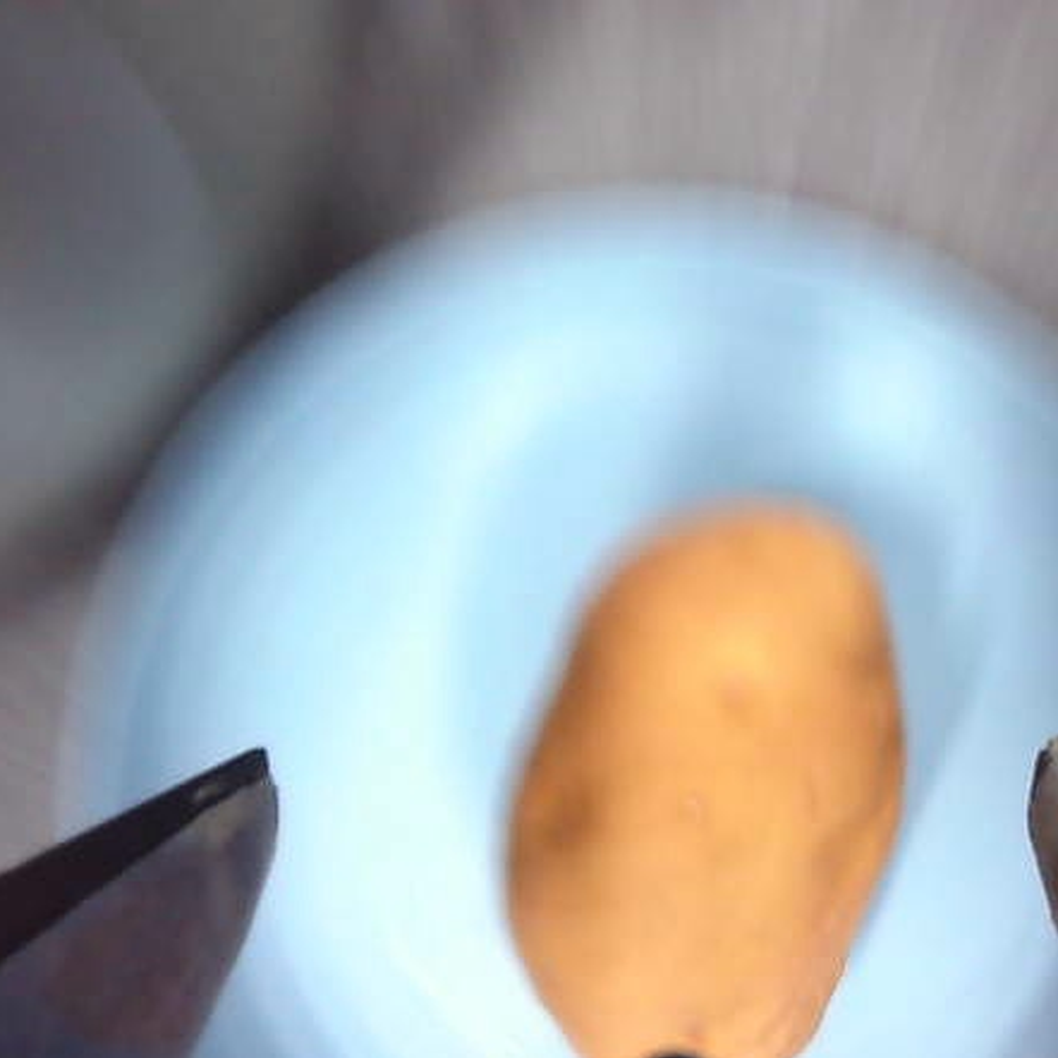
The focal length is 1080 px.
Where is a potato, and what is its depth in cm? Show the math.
Position in the image: (709, 791)
Endpoints: (536, 728), (887, 868)
Size in pixels = √((887 − 536)² + (868 − 728)²) = 378 px
Physical size ≈ 6.0 cm
Depth = focal length × physical size / size in pixels = 1080 × 6.0 / 378 = 17.1 cm
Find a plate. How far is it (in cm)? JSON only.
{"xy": [350, 599], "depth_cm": 22.0}
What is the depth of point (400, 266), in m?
0.241
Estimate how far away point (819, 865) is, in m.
0.159
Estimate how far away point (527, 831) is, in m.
0.171
